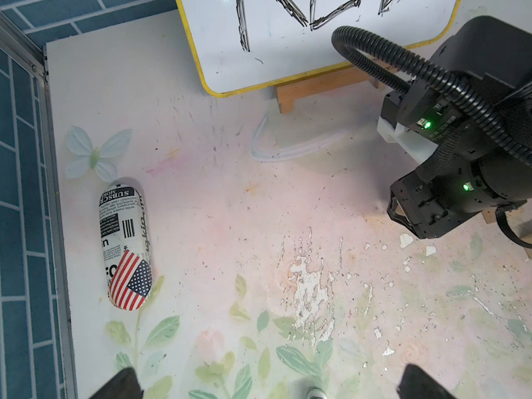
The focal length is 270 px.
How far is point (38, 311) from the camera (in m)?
0.386
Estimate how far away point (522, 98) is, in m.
0.149
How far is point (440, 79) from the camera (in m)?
0.149
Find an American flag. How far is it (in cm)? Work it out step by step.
Pixel: (130, 283)
Opposite edges: (114, 274), (149, 291)
Size in pixels = √((149 − 114)² + (291 − 274)²) = 39 px
True size ≈ 5.0 cm
Distance from the camera = focal length × true size ÷ size in pixels = 270 × 5.0 ÷ 39 = 34.6 cm
